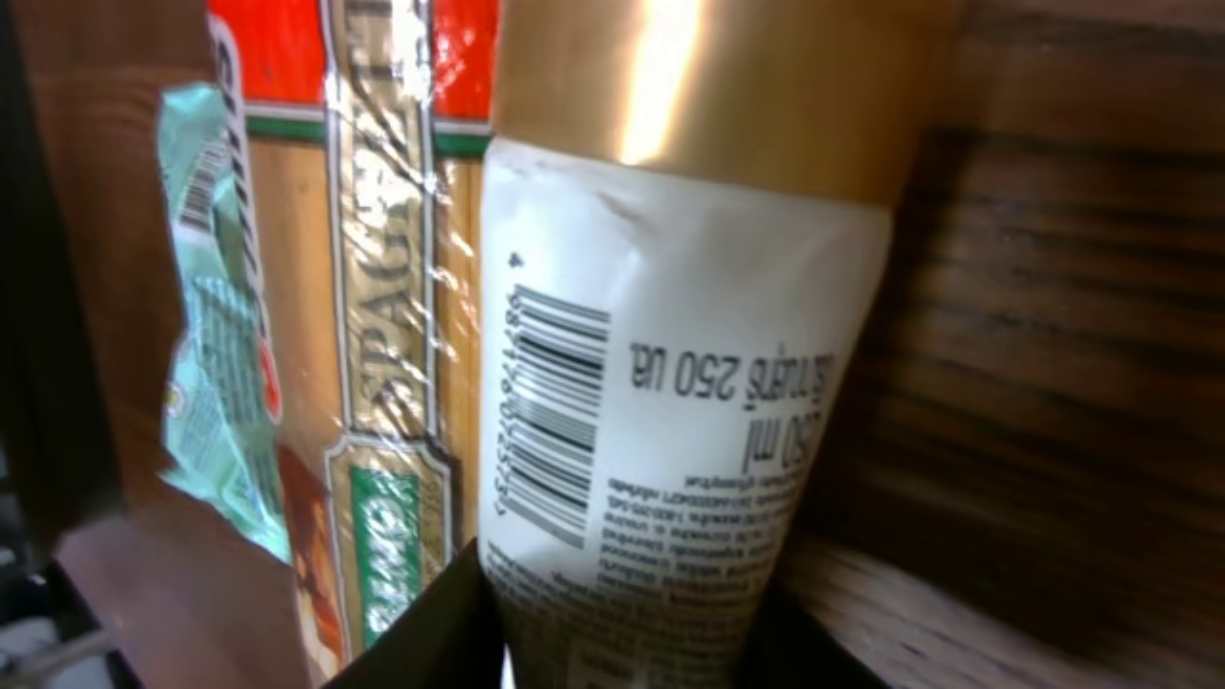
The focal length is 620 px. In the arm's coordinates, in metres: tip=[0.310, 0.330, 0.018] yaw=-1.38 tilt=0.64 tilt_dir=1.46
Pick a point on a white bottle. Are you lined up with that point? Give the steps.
White bottle: pixel (686, 230)
Spot straight below the gripper: (605, 570)
Gap right in the picture ≈ 0.022 m
Gap up in the picture ≈ 0.053 m
Picture right, in the arm's axes = (cos(yaw), sin(yaw)) = (cos(-1.38), sin(-1.38)) = (0.190, -0.982)
Picture up, in the arm's axes = (-sin(yaw), cos(yaw)) = (0.982, 0.190)
Move = gap right × picture right + gap up × picture up = 0.022 × (0.190, -0.982) + 0.053 × (0.982, 0.190) = (0.056, -0.012) m
New position = tip + move = (0.310, 0.330) + (0.056, -0.012) = (0.366, 0.318) m
Length of the move = √(0.056² + (-0.012)²) = 0.057 m
Lined up (within 0.02 m)? 0.057 ≥ 0.02, so no
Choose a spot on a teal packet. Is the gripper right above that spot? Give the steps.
Teal packet: pixel (219, 427)
Spot straight below the gripper: (605, 570)
Gap right in the picture ≈ -0.125 m
Gap up in the picture ≈ -0.005 m (as if seen from straight overhead; perspective puts the point's pixel above the landing spot)
Picture right, in the arm's axes = (cos(yaw), sin(yaw)) = (cos(-1.38), sin(-1.38)) = (0.190, -0.982)
Picture up, in the arm's axes = (-sin(yaw), cos(yaw)) = (0.982, 0.190)
Move = gap right × picture right + gap up × picture up = -0.125 × (0.190, -0.982) + (-0.005) × (0.982, 0.190) = (-0.029, 0.122) m
New position = tip + move = (0.310, 0.330) + (-0.029, 0.122) = (0.281, 0.452) m
Length of the move = √((-0.029)² + 0.122²) = 0.125 m
Lined up (within 0.02 m)? 0.125 ≥ 0.02, so no
